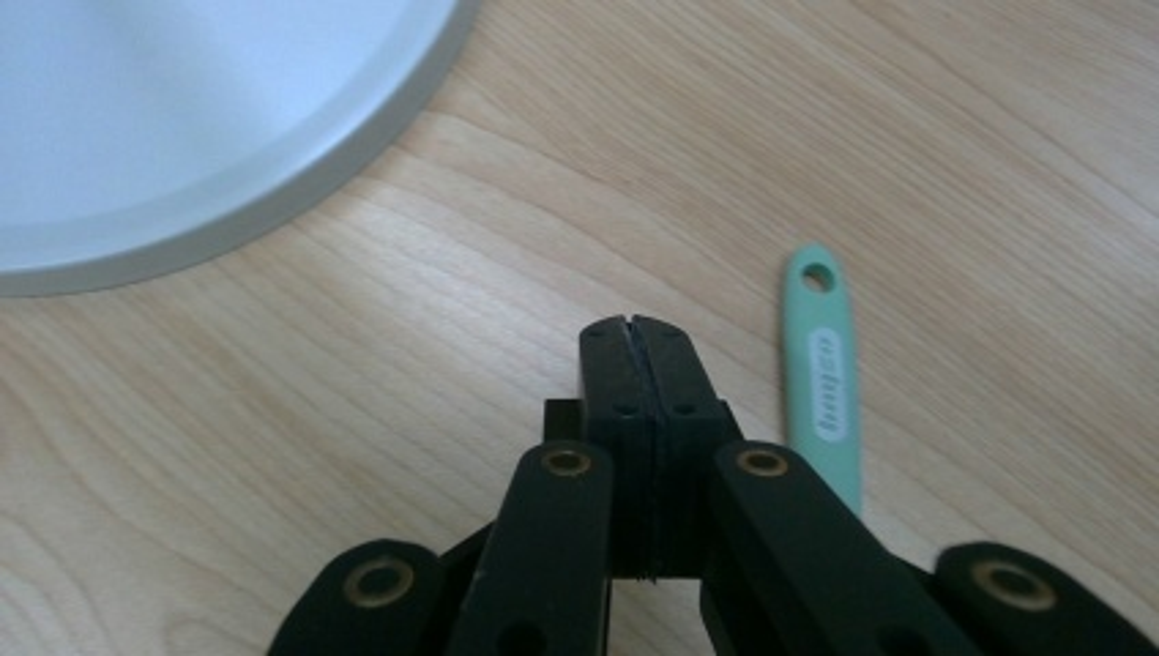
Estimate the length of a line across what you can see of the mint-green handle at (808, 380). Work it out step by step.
Actual size: about 1.6 cm
Edges: (782, 382), (856, 378)
Apparent size = sqrt((856 - 782)^2 + (382 - 378)^2) = 74 px
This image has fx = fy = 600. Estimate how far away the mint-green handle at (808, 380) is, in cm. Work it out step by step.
Distance from the camera = focal length * actual size / apparent size = 600 * 1.6 / 74 = 13.0 cm
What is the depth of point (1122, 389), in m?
0.134
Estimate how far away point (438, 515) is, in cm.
12.5
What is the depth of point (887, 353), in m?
0.136
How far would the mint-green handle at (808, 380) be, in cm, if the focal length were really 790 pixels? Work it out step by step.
Distance from the camera = focal length * actual size / apparent size = 790 * 1.6 / 74 = 17.1 cm
